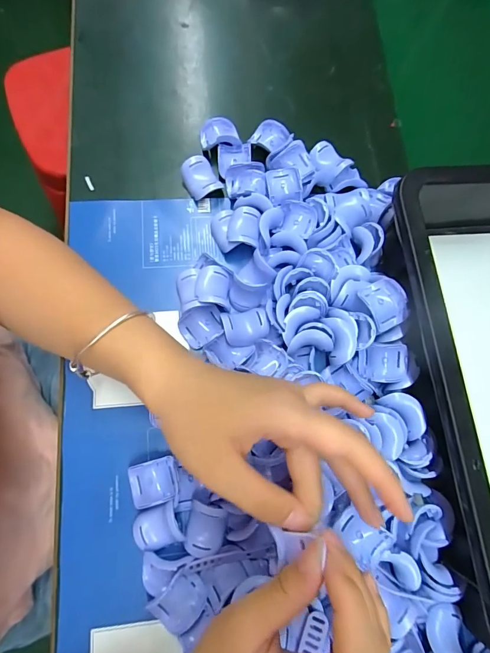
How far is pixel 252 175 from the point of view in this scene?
13.61 inches

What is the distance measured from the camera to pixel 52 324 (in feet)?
0.86

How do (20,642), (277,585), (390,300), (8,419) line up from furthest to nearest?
(20,642) > (8,419) > (390,300) > (277,585)

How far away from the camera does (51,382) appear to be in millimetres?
405

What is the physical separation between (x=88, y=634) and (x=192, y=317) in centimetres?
24.0

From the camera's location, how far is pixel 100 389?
1.005 ft

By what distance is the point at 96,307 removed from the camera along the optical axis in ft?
0.85

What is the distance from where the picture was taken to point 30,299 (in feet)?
0.86

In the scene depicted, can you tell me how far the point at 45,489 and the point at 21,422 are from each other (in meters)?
0.07

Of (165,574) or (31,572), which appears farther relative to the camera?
(31,572)

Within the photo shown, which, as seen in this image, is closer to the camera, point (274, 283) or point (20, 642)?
point (274, 283)

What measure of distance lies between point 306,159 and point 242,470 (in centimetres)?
28.6

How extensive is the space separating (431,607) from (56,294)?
350 millimetres

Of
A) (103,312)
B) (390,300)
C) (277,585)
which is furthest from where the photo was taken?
(390,300)

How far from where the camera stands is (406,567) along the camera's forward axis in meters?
0.26

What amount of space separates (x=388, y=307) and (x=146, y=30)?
390 millimetres

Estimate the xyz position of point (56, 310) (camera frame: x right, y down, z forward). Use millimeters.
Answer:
(-130, -11, 259)

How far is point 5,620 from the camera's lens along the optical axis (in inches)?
13.10

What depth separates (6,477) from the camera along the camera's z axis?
0.33 meters

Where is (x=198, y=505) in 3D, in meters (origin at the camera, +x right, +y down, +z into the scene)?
(-0.034, 0.129, 0.270)

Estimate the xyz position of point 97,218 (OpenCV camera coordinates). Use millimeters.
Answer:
(-140, -102, 356)

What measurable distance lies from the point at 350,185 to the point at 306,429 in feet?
0.85

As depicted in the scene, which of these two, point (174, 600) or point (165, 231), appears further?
point (165, 231)
